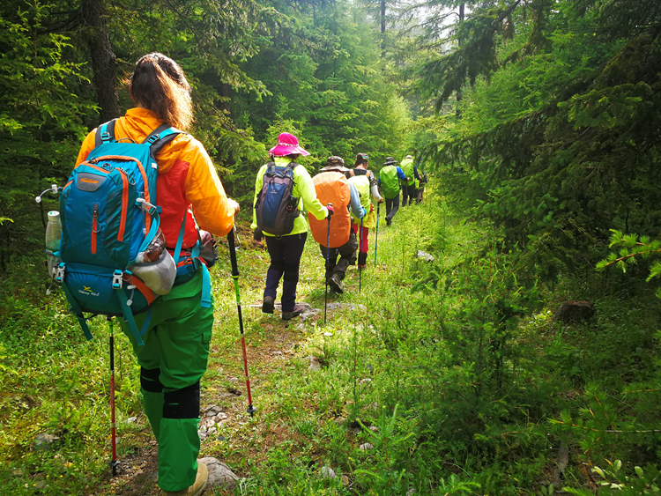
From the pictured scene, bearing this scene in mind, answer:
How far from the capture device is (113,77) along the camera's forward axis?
6070 millimetres

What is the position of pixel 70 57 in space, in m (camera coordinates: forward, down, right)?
(6.85, -3.36, -4.60)

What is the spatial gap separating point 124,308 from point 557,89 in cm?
430

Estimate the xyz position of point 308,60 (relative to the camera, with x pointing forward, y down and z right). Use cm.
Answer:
(1460, -707, -81)

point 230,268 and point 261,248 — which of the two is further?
point 261,248

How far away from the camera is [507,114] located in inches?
301

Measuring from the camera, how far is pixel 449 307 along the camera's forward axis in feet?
9.27

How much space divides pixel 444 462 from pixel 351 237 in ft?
15.6

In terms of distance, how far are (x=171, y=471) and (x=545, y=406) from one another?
95.4 inches

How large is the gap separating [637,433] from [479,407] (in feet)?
3.32

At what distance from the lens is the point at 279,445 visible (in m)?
2.99

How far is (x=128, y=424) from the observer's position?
3.28 m

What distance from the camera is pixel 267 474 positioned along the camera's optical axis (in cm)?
265

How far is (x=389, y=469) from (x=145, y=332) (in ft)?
5.32

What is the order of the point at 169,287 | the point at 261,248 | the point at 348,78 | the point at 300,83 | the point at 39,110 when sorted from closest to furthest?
the point at 169,287 → the point at 39,110 → the point at 261,248 → the point at 300,83 → the point at 348,78

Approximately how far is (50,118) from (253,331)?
431 centimetres

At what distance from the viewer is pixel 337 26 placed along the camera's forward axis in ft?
57.9

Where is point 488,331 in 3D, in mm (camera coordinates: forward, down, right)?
(2426, 524, 990)

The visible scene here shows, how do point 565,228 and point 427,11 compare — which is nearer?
point 565,228

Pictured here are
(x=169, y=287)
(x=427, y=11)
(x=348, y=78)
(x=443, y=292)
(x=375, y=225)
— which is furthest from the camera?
(x=427, y=11)

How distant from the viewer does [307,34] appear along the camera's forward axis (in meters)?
14.9

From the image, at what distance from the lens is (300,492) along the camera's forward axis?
2400 mm
